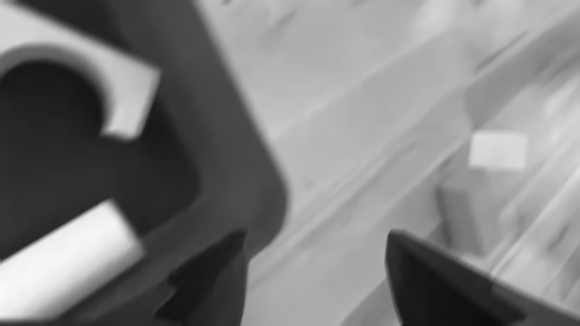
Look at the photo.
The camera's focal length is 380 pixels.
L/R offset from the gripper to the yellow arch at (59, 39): 9 cm to the left.
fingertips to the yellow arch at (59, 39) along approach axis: 5 cm.
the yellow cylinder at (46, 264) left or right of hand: Left.
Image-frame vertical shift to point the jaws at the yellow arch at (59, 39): Up.
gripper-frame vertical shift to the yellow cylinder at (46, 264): 2 cm down.
